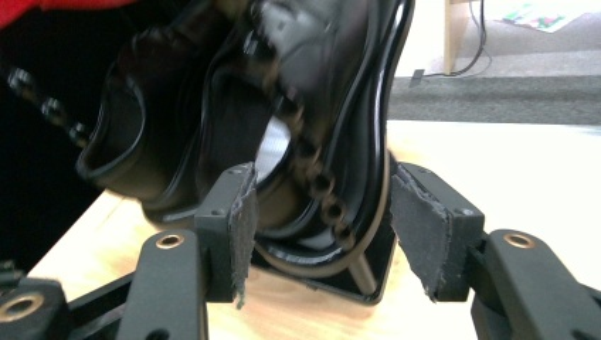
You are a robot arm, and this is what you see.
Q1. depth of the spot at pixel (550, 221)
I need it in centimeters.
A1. 28.7cm.

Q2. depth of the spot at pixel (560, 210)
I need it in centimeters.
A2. 29.0cm.

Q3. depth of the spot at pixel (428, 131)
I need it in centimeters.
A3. 41.0cm.

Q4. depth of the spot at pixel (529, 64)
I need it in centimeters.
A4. 145.9cm.

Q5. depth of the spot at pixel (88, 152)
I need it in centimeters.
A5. 28.0cm.

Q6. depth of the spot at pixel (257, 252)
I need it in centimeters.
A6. 36.5cm.

